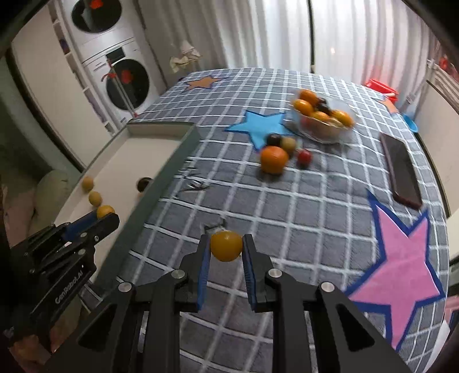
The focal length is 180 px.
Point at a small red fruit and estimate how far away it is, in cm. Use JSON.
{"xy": [305, 155], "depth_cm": 22.1}
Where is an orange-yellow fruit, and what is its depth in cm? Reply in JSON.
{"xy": [225, 242], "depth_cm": 10.8}
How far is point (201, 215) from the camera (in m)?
0.218
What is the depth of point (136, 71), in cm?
112.2
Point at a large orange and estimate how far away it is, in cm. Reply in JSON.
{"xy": [306, 95], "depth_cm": 24.8}
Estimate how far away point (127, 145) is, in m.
0.347
